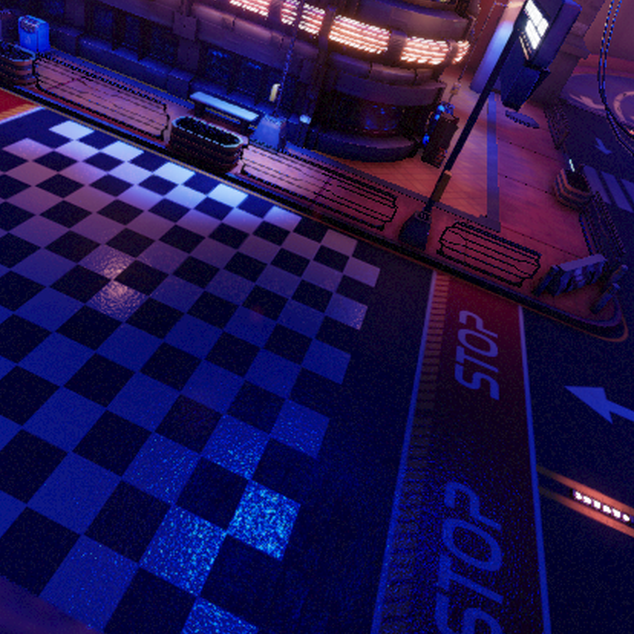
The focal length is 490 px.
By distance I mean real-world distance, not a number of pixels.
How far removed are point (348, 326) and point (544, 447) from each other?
4783mm

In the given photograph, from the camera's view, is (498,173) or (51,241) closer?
(51,241)

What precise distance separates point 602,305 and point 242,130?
12861mm

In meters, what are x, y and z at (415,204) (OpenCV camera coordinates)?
(3.42, -4.01, 16.95)

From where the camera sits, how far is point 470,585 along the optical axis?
8.43 metres

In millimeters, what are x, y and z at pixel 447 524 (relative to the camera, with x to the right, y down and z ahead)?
(2205, 3462, 9029)

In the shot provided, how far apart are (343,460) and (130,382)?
412 cm

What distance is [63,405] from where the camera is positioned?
27.3 feet

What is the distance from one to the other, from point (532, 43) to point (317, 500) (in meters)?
8.38

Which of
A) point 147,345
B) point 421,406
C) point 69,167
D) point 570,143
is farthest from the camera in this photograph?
point 570,143

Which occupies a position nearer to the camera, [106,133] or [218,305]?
[218,305]

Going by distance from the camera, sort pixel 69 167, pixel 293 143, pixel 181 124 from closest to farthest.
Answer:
1. pixel 69 167
2. pixel 181 124
3. pixel 293 143

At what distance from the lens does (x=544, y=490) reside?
1017 centimetres

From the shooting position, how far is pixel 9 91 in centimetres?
1504

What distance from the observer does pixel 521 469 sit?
1037 centimetres

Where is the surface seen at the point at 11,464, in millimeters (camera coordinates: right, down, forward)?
(-4603, 2172, 7450)

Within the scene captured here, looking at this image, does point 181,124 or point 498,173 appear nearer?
point 181,124

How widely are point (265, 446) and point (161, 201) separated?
7.70 meters

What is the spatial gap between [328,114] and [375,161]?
8.59 feet

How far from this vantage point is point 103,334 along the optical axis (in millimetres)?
9539

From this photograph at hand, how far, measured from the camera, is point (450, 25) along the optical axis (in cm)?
1559

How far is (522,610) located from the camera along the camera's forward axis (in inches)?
332

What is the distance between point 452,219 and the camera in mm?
16886
